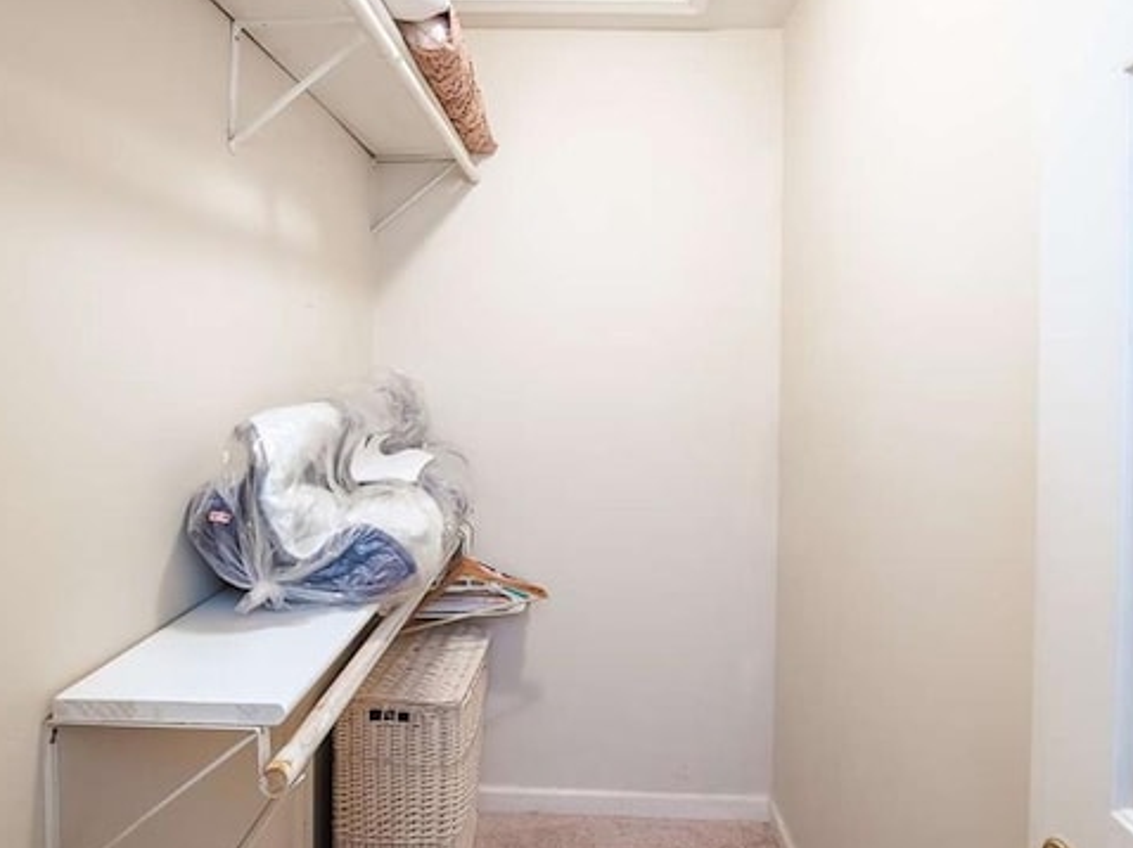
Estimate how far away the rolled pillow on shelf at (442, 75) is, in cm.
132.8
